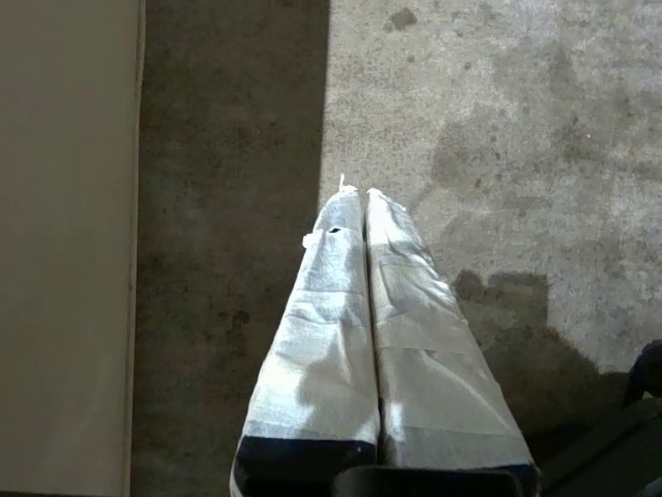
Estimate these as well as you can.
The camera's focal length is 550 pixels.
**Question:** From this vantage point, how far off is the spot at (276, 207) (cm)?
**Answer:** 54.0 cm from the camera.

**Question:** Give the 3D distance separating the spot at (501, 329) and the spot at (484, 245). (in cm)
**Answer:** About 8.8 cm, straight-line.

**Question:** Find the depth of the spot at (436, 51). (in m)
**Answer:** Depth: 0.521 m.

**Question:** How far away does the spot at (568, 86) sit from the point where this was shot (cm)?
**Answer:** Its depth is about 52.5 cm.

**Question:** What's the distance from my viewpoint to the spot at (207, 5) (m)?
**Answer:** 0.514 m.

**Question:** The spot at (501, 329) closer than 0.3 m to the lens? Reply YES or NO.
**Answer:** NO

